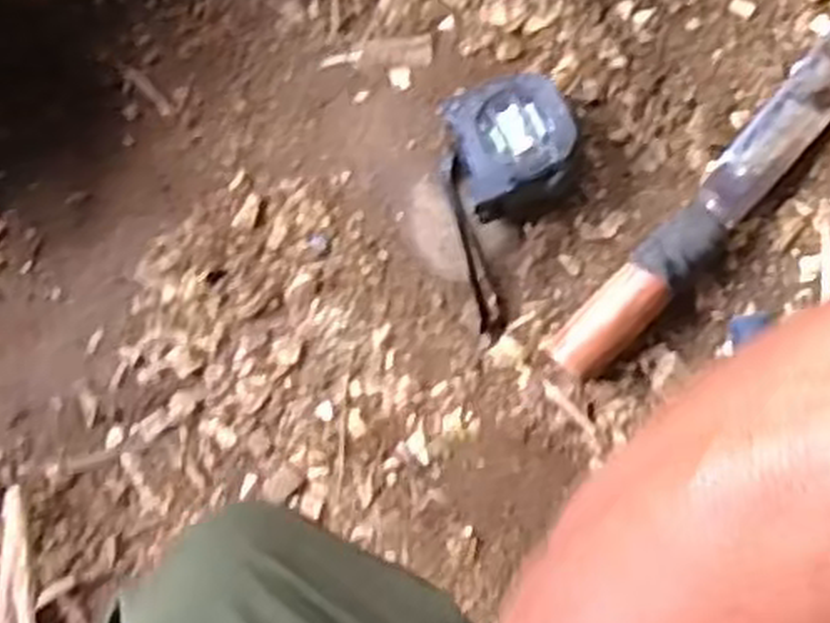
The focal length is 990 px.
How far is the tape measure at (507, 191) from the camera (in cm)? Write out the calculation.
Edges: (492, 79), (492, 342)
Actual span ~ 17.1 cm
Apparent span = 342 - 79 = 263 px
Distance = focal length * actual span / apparent span = 990 * 17.1 / 263 = 64.4 cm
